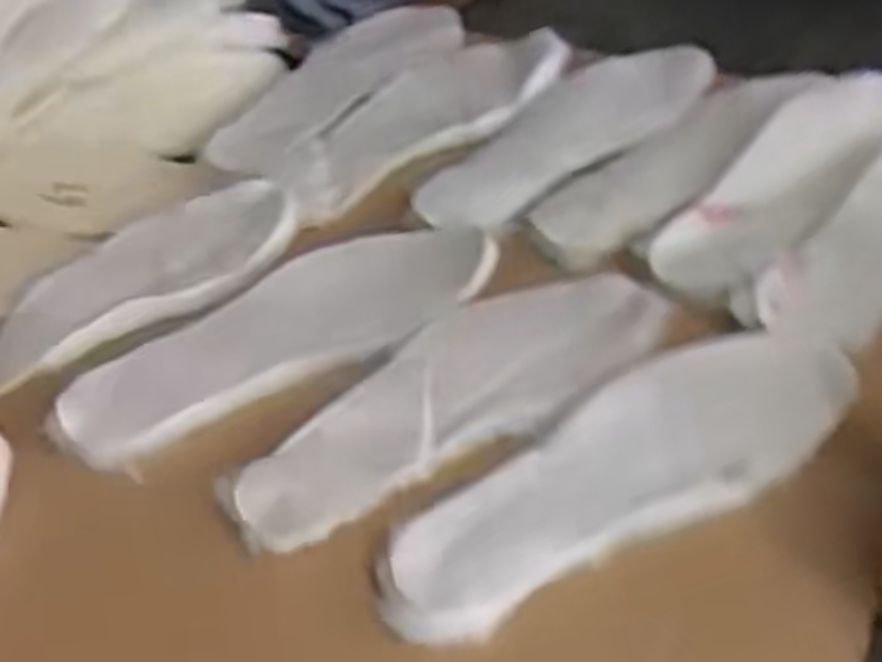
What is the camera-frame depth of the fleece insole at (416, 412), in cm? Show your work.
Opposite edges: (223, 508), (654, 293)
Real span across the view ≈ 27.3 cm
Span in pixels = √((654 - 223)² + (508 - 293)²) = 482 px
Focal length ≈ 1110 px
Distance = focal length · real span / span in pixels = 1110 · 27.3 / 482 = 62.9 cm
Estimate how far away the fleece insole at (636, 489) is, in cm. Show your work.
Opposite edges: (378, 595), (848, 356)
Real span across the view ≈ 27.9 cm
Span in pixels = √((848 - 378)² + (595 - 356)²) = 527 px
Distance = focal length · real span / span in pixels = 1110 · 27.9 / 527 = 58.8 cm
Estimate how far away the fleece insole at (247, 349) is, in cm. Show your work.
Opposite edges: (52, 433), (492, 238)
Real span across the view ≈ 28.5 cm
Span in pixels = √((492 - 52)² + (433 - 238)²) = 481 px
Distance = focal length · real span / span in pixels = 1110 · 28.5 / 481 = 65.8 cm
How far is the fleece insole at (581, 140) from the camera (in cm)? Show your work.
Opposite edges: (421, 220), (698, 49)
Real span across the view ≈ 24.3 cm
Span in pixels = √((698 - 421)² + (220 - 49)²) = 326 px
Distance = focal length · real span / span in pixels = 1110 · 24.3 / 326 = 82.7 cm
